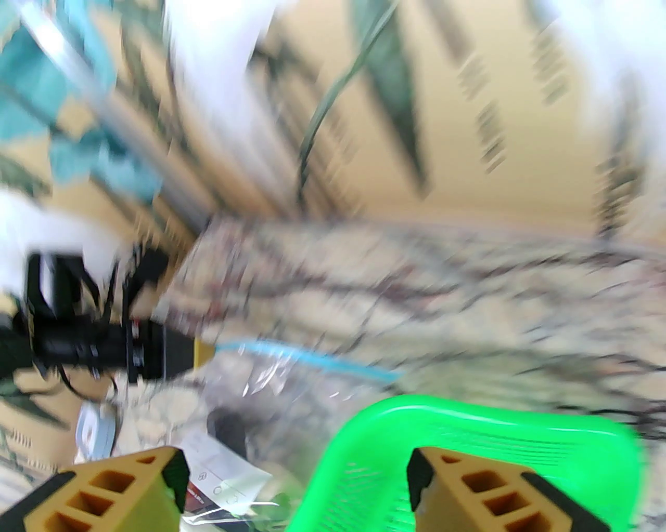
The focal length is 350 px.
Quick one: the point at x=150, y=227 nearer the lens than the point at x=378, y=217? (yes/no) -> No
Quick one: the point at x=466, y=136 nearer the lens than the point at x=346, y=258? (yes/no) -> Yes
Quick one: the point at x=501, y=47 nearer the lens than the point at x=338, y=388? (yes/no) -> Yes
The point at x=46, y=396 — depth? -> It's 52.3 centimeters away.
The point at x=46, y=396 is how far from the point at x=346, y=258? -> Around 64.1 centimeters.
